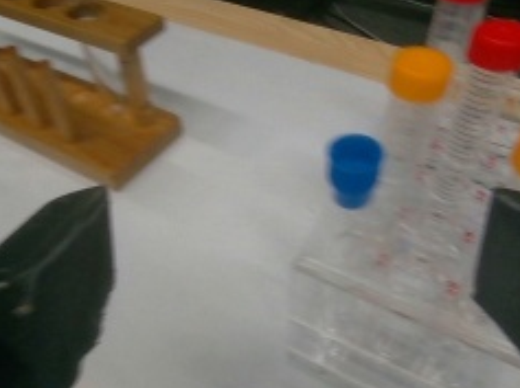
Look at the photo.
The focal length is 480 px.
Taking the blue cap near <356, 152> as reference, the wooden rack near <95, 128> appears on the left side in the photo.
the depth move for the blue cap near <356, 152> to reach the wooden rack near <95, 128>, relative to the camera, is farther
